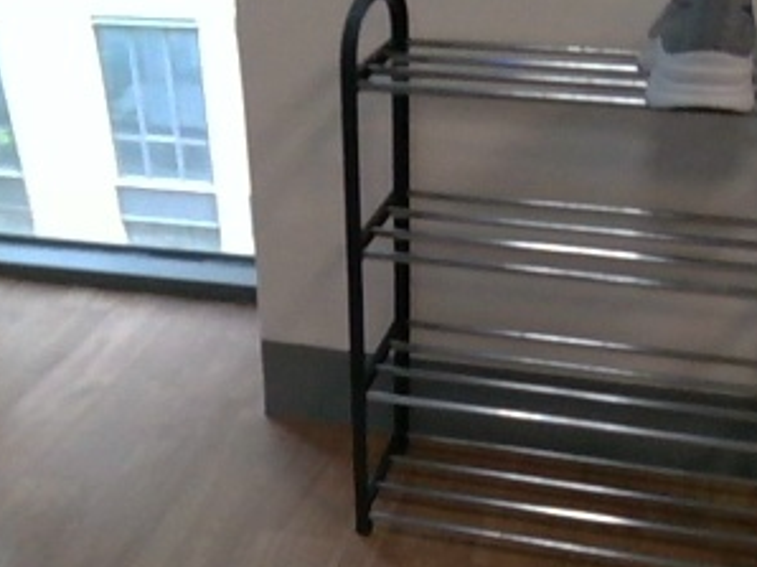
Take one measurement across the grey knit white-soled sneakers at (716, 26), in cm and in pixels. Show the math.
Physical span ~ 8.0 cm
Endpoints: (655, 24), (756, 28)
Span in the image = sqrt((756 - 655)**2 + (28 - 24)**2) = 101 px
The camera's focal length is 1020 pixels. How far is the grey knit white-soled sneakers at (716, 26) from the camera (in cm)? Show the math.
Distance = focal length * physical span / span in the image = 1020 * 8.0 / 101 = 80.8 cm
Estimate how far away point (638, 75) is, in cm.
97.8
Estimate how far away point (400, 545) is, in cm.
110.9
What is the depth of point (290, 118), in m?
1.176
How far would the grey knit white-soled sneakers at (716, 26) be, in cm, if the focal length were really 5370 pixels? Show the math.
Distance = focal length * physical span / span in the image = 5370 * 8.0 / 101 = 425.3 cm
